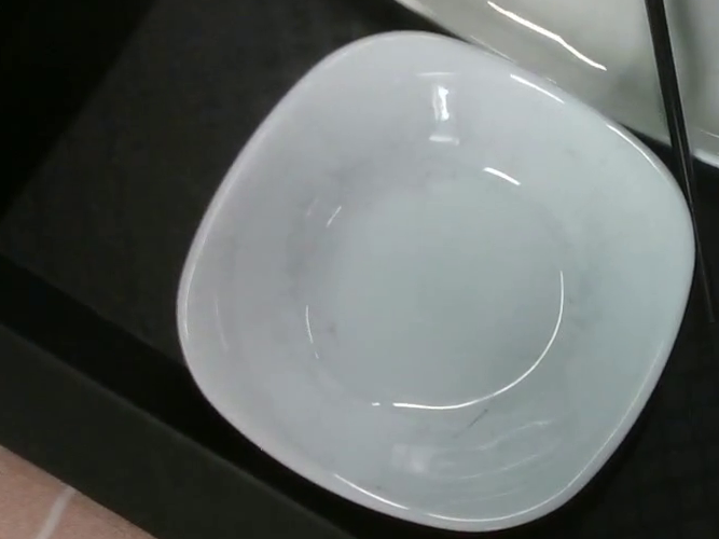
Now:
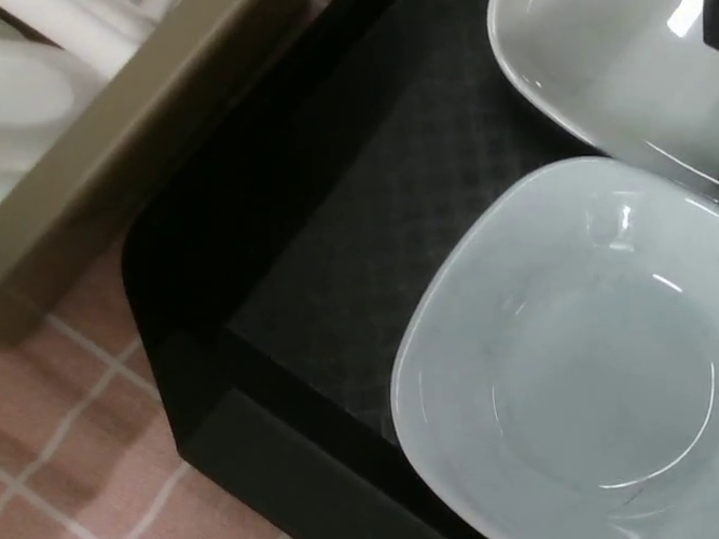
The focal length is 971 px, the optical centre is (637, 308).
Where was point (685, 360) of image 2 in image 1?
[530, 265]
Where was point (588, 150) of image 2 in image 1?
[411, 20]
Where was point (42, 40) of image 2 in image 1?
out of view
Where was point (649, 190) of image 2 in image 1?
[478, 72]
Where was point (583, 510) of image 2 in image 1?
[420, 437]
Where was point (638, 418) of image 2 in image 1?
[480, 332]
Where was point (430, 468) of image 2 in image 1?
[234, 402]
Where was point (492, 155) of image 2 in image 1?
[298, 30]
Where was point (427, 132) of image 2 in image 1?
[215, 4]
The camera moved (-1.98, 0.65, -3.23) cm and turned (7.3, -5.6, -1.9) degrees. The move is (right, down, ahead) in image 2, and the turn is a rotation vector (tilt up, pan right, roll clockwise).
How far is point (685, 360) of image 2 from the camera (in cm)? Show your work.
Match in image 1: (530, 265)
Lens distortion: small
Corrected for the turn = (530, 265) rotated by (-7.3, 5.6, 1.9) degrees = (625, 387)
Parallax in x = 625 - 685 = -60 px
Pixels from centre = 625 - 637 = -12 px
Depth = (focal length · move right - pixels from centre · move ahead) / parallax = (971 · (-1.98) - (-12) · (-3.23)) / (-60) = (-1922.58 - 38.76) / (-60) = -1961.34 / (-60) = 32.7 cm
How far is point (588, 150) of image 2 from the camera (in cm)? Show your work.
Match in image 1: (411, 20)
Lens distortion: small
Corrected for the turn = (411, 20) rotated by (-7.3, 5.6, 1.9) degrees = (521, 149)
Parallax in x = 521 - 588 = -67 px
Pixels from centre = 521 - 637 = -116 px
Depth = (focal length · move right - pixels from centre · move ahead) / parallax = (971 · (-1.98) - (-116) · (-3.23)) / (-67) = (-1922.58 - 374.68) / (-67) = -2297.26 / (-67) = 34.3 cm
